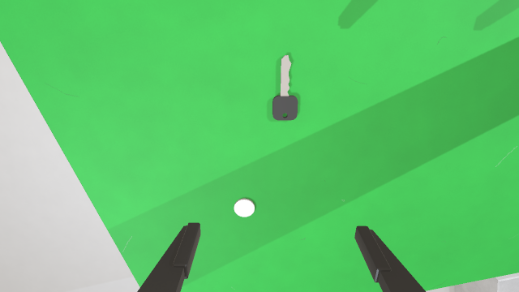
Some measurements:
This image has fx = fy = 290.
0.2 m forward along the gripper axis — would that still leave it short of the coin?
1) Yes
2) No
2)

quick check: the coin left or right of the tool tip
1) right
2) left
2)

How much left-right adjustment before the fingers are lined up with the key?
Right: 0.011 m.

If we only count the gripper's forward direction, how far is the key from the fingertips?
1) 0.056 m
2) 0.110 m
2)

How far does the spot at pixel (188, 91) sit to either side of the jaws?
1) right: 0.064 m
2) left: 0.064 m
2)

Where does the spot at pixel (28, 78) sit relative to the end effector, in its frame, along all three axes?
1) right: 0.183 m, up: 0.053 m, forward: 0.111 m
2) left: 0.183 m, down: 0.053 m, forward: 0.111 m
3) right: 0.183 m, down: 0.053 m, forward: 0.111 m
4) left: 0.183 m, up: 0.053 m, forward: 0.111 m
4)

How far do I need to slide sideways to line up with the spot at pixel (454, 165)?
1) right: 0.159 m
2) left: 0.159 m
1)

